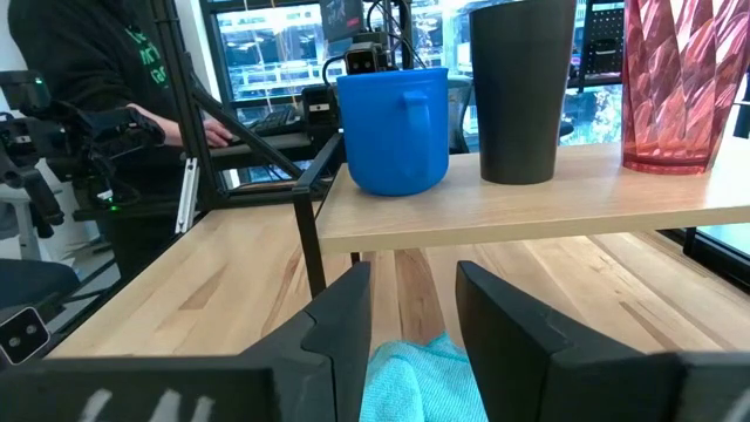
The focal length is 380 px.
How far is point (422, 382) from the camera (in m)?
0.267
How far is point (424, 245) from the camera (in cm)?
24.0
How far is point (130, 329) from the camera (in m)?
0.414
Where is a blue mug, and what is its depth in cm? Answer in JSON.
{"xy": [391, 101], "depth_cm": 25.8}
